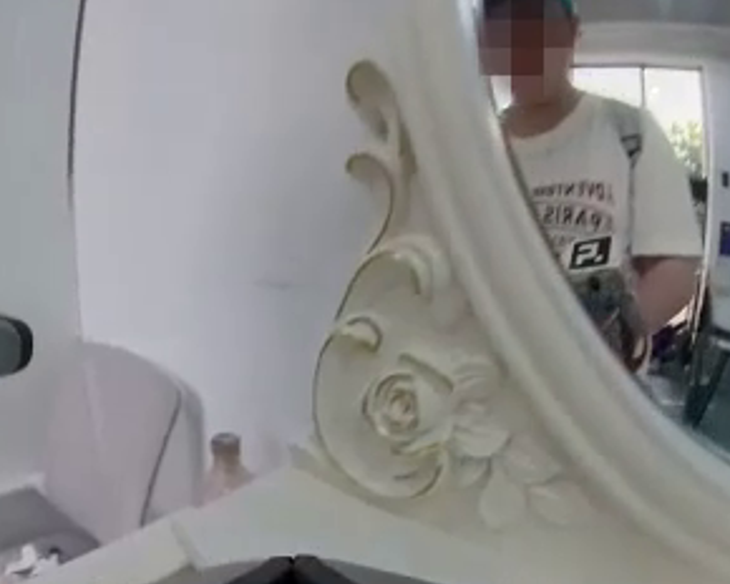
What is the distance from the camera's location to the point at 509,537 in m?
0.219

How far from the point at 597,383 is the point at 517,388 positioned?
0.046 metres

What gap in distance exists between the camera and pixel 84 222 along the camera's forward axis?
0.681 m

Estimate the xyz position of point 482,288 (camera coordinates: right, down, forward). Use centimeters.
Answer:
(6.7, -0.3, 22.1)

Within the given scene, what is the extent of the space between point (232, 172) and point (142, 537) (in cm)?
41.1

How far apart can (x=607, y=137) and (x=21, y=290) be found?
959 millimetres

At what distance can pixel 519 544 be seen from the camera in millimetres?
215

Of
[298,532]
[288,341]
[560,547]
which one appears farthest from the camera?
[288,341]

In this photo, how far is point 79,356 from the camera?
66.4 cm

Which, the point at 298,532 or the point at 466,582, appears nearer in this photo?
the point at 466,582

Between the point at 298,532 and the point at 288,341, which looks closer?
the point at 298,532

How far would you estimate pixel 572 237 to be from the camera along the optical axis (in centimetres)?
21.9

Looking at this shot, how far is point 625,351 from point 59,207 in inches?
38.59

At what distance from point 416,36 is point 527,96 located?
0.076 m

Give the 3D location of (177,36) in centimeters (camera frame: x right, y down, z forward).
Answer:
(-23.9, -36.6, 45.5)

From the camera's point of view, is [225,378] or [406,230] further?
[225,378]

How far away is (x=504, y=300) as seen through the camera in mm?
213

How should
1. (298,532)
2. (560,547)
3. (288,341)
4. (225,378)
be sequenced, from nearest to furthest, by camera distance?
(560,547) < (298,532) < (288,341) < (225,378)

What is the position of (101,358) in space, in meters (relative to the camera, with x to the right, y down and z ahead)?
(-0.500, 0.112, 0.609)

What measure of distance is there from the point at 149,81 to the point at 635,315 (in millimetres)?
647

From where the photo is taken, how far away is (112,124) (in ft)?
1.914

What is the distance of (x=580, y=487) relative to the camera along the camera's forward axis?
7.82 inches

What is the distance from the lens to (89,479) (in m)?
0.509
